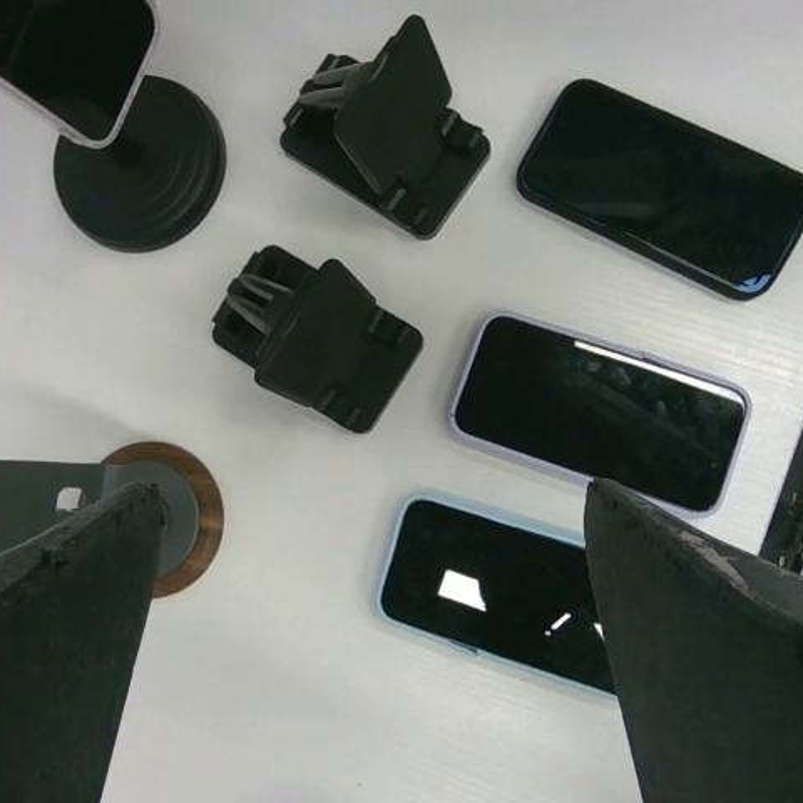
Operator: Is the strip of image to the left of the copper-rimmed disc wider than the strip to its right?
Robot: no
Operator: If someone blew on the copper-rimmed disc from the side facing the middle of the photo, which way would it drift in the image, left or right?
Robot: left
